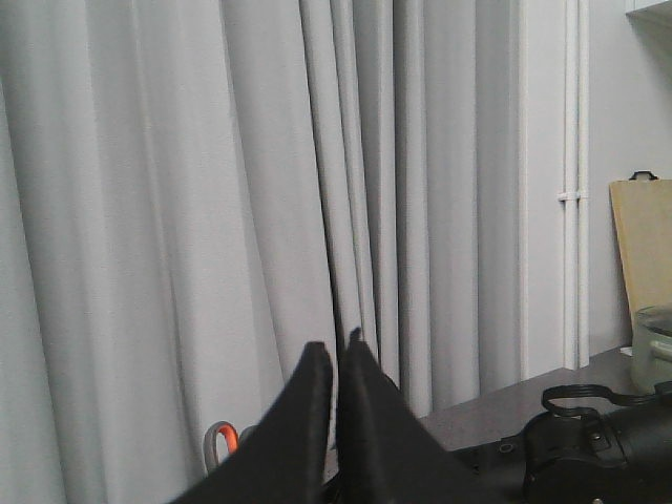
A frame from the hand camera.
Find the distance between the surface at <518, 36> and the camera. 38.0 inches.
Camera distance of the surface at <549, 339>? 41.3 inches.
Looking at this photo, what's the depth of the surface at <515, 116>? 38.4 inches.
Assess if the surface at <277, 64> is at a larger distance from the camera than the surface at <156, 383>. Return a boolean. True
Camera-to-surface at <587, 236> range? 42.3 inches.
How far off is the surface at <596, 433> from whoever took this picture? 12.4 inches.
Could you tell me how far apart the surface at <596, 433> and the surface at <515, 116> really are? 30.0 inches.
